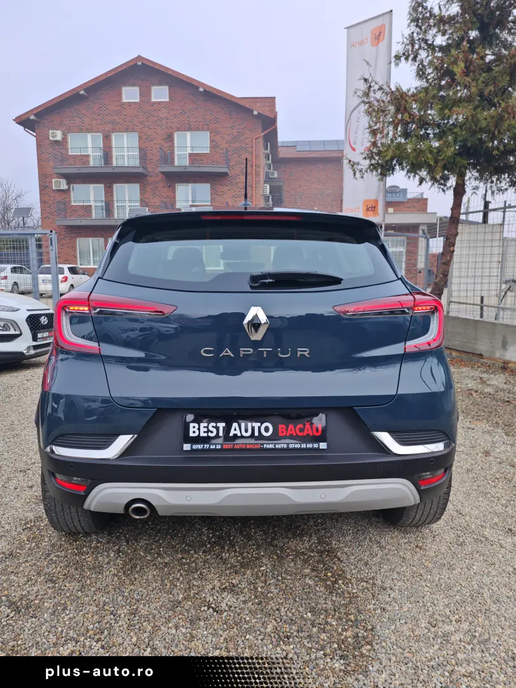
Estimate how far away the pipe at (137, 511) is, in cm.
195.0
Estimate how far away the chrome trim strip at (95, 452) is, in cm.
187.7
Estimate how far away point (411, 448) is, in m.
1.903
